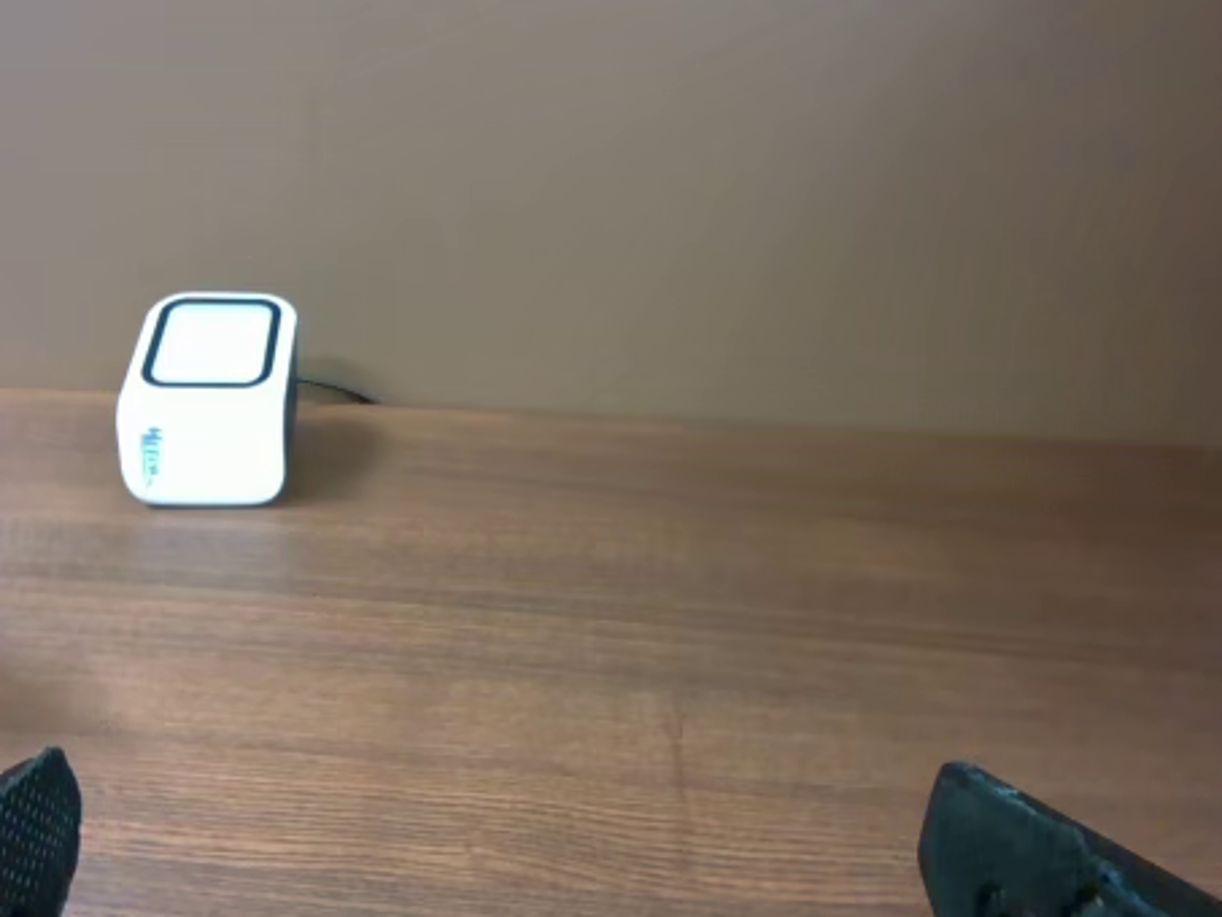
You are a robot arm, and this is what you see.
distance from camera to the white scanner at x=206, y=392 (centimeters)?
48.0 centimeters
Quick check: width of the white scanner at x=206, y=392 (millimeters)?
93 millimeters
